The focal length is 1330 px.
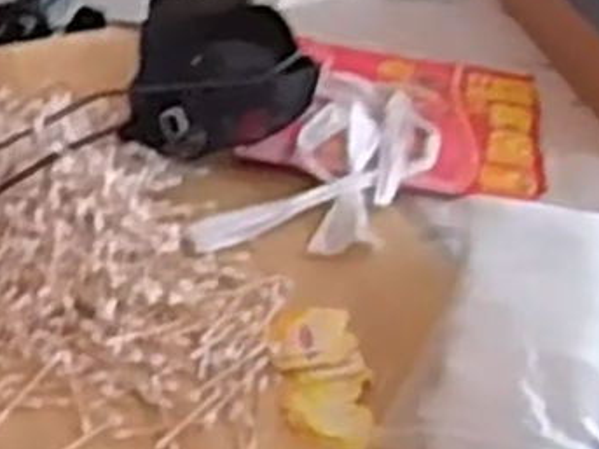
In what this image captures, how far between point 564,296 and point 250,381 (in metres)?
0.234

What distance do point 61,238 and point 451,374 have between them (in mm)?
308

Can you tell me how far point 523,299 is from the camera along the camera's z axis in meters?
0.956

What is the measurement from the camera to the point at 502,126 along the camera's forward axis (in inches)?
47.26

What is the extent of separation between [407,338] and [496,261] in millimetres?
88

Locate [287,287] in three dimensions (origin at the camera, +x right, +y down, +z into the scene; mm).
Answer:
(-10, 49, 1040)

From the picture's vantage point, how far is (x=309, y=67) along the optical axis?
3.729ft

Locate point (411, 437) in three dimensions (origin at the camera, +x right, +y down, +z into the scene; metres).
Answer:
(0.078, 0.149, 0.929)

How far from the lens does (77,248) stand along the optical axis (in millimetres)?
1001

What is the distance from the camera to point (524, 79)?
126.9cm

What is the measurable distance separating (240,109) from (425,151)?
17.6cm

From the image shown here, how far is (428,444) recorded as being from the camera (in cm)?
92.4

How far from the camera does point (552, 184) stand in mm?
1159

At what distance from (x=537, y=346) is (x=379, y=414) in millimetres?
120

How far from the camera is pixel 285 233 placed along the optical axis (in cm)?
108.9

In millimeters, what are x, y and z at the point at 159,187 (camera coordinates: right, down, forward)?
(-116, -30, 1108)

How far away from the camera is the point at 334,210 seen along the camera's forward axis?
1095 millimetres

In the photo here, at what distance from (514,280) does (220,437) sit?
23.9cm
